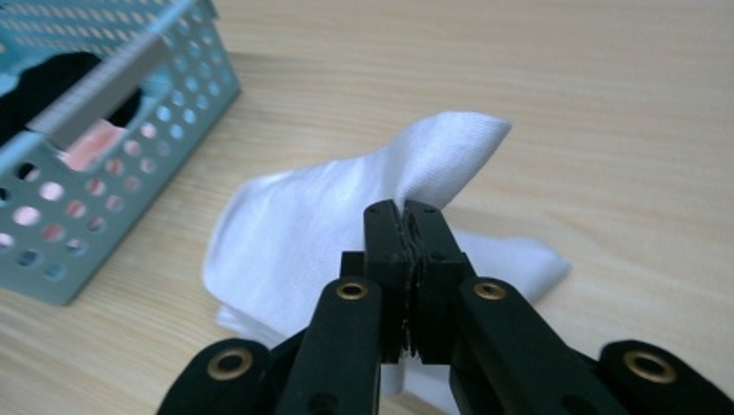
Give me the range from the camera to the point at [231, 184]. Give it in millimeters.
Approximately 243 mm.
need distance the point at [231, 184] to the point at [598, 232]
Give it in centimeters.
Approximately 21.3 cm.
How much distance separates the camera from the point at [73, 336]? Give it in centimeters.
Approximately 19.5 cm.
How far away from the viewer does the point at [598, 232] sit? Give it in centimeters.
Approximately 18.9 cm.
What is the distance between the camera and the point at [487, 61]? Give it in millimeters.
Approximately 280 mm.
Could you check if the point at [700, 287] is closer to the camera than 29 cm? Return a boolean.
True
